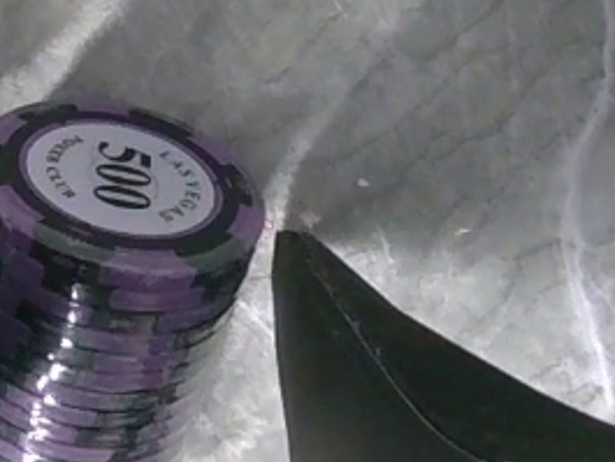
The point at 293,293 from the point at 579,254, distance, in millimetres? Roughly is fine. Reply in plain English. Around 50 mm, point to point.
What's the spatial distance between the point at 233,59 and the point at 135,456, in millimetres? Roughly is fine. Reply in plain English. ~57 mm
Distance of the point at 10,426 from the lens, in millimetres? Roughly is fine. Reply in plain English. Maybe 133 mm.
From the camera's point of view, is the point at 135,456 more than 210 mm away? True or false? False
